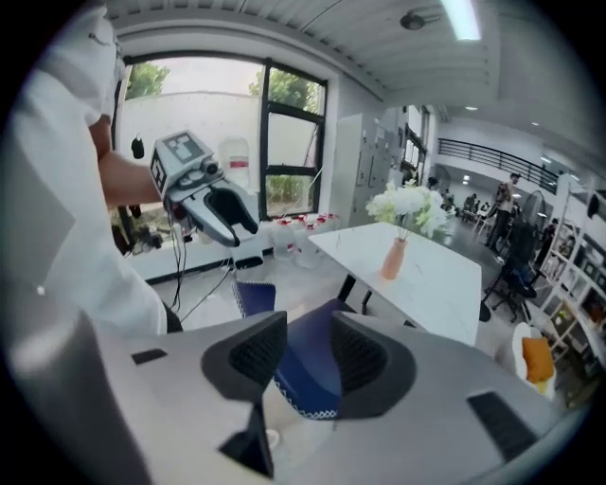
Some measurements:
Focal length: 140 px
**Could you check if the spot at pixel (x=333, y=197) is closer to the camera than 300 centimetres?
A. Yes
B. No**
A

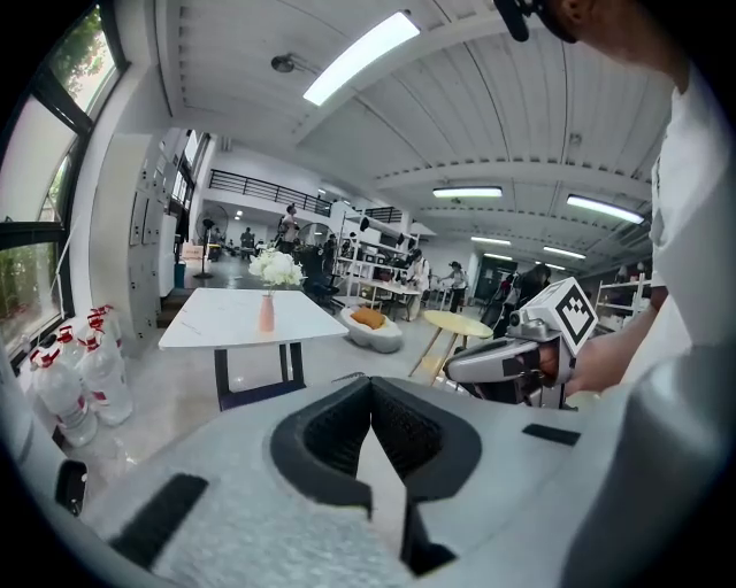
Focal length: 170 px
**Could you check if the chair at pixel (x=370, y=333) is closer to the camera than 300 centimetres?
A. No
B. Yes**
B

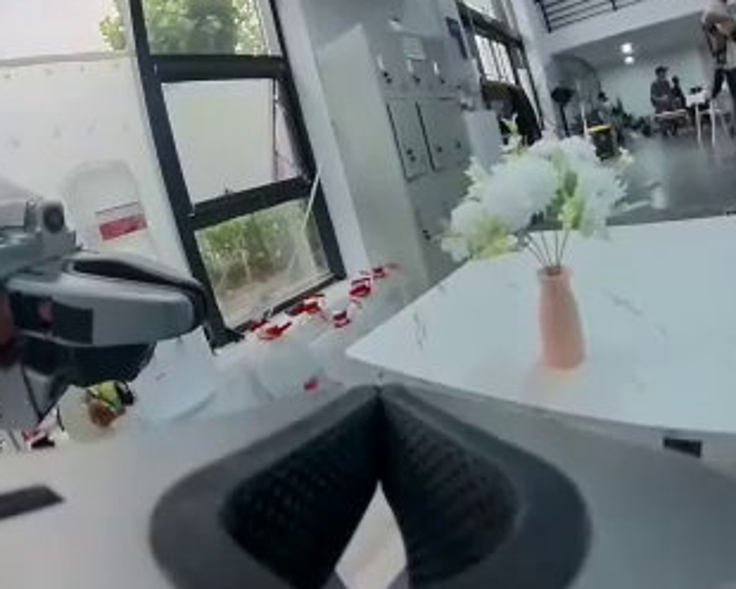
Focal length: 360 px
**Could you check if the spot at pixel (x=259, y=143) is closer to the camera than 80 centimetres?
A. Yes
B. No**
B

